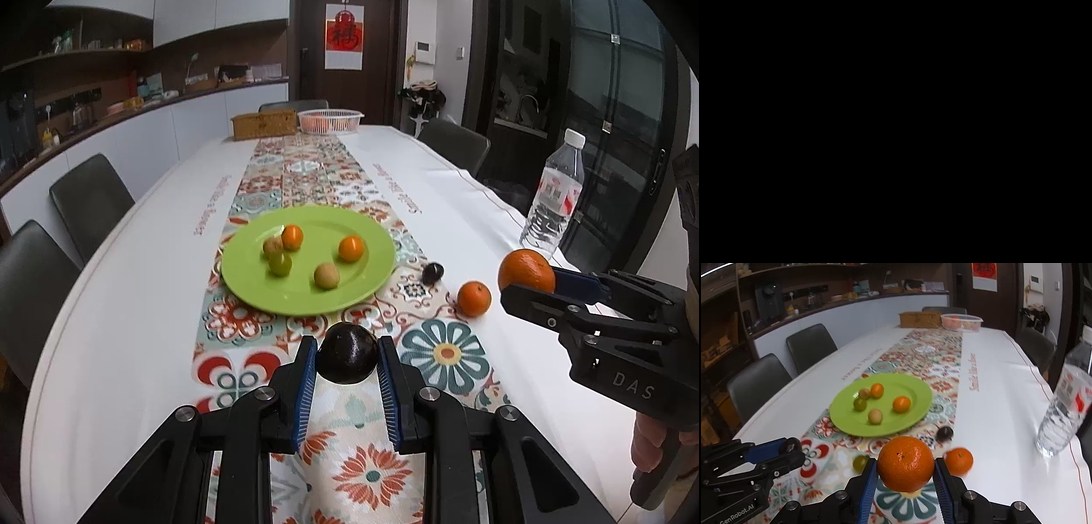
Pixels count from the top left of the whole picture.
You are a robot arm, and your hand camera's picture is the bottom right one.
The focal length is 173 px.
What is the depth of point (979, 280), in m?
1.547
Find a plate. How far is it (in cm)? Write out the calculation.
Pixel: (917, 391)
Opposite edges: (828, 411), (933, 398)
Span in pixels = √((933 - 828)² + (411 - 398)²) = 106 px
Actual span ≈ 21.5 cm
Depth = focal length · actual span / span in pixels = 173 · 21.5 / 106 = 35.1 cm
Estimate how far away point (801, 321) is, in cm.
93.6
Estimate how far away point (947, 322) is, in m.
0.884
